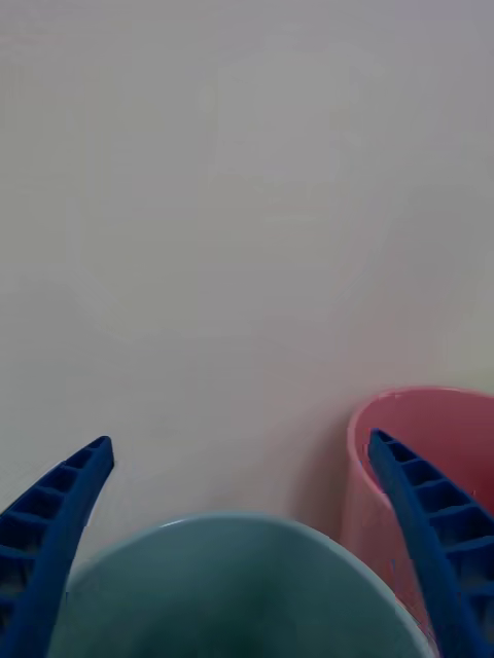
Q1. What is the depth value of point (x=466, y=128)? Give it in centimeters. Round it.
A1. It's 26 centimeters away.

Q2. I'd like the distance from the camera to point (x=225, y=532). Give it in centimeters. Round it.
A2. 21 centimeters or so.

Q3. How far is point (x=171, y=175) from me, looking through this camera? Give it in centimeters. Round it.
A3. The camera is 21 centimeters from point (x=171, y=175).

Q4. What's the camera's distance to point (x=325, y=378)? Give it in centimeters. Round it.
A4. 29 centimeters or so.

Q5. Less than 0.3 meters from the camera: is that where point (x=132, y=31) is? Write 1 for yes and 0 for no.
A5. 1

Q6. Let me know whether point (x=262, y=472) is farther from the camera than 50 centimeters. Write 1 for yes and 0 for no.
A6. 0

